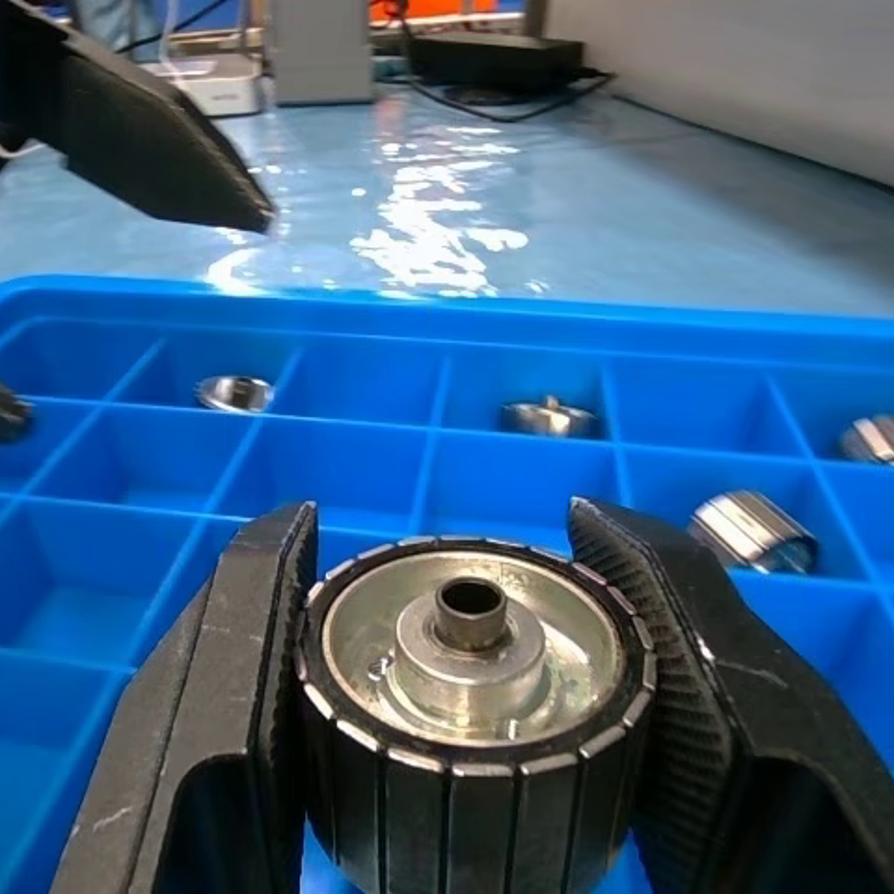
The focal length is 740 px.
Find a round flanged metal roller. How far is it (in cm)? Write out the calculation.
Pixel: (475, 671)
Edges: (304, 716), (647, 716)
Span in the image = 647 − 304 = 343 px
Actual span ≈ 3.0 cm
Depth = focal length × actual span / span in the image = 740 × 3.0 / 343 = 6.5 cm
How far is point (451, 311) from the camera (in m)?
0.25
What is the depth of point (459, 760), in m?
0.06
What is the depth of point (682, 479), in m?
0.21
